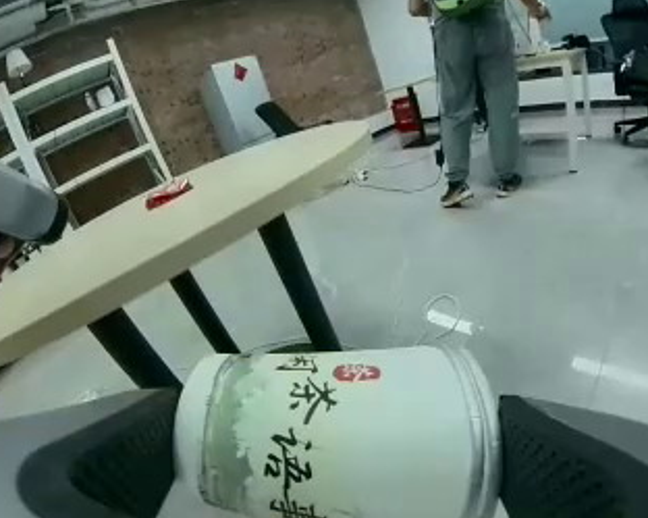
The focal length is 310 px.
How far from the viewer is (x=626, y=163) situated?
5.042 feet

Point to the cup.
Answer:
(339, 437)

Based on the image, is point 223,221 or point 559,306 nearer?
point 223,221

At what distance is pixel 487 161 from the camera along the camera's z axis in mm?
2355

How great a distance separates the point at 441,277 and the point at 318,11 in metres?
4.497

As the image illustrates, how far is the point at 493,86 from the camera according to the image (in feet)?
4.608

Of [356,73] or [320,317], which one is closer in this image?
[320,317]

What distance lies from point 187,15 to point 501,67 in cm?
341.2

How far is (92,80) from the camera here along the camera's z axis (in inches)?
93.35

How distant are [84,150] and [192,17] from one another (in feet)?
6.282

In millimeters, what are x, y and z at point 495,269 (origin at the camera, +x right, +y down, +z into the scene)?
(727, 48, 1234)

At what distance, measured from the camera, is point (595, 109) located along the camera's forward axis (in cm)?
275.1

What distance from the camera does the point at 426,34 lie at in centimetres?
383.8

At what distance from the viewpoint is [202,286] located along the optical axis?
6.880 feet

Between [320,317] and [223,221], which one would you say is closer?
[223,221]

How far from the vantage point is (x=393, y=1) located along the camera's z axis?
3841 millimetres

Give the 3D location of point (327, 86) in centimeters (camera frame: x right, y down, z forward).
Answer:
(3.2, -250.0, 420.9)

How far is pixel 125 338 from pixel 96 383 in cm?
136.4
